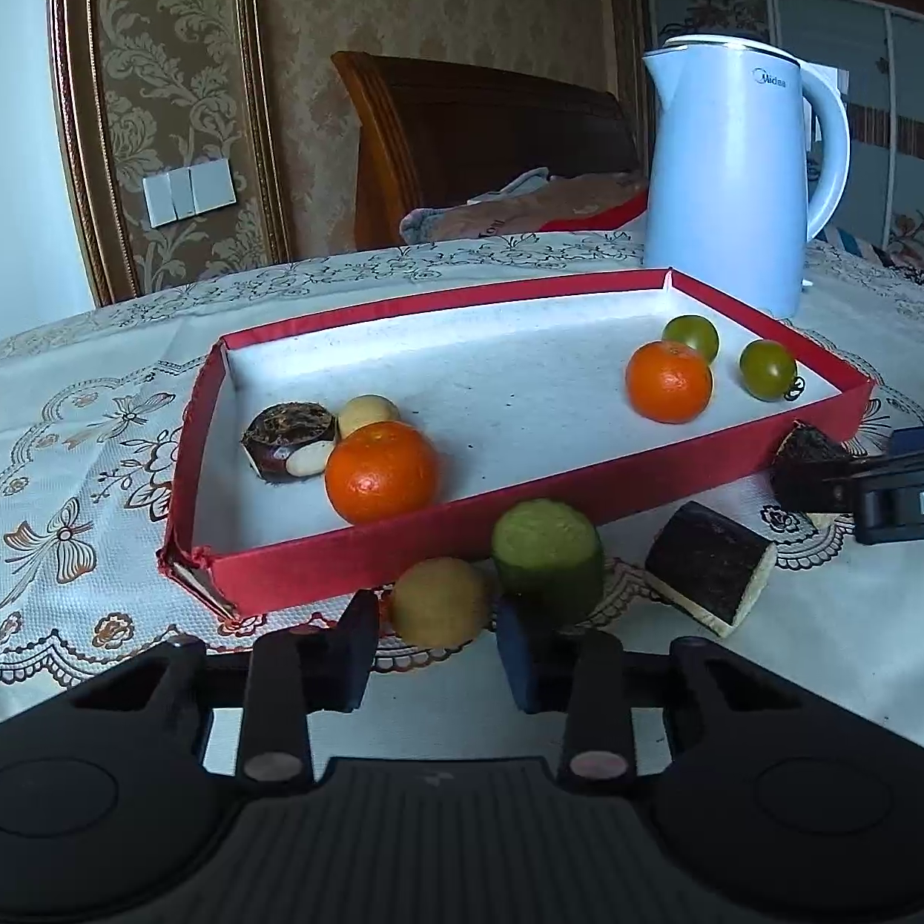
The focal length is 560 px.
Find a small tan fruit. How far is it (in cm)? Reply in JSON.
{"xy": [440, 598], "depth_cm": 15.7}
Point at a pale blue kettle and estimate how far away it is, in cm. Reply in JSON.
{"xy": [733, 219], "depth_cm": 35.9}
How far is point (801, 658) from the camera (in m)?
0.14
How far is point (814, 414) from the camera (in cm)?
20.9
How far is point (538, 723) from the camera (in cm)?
14.3
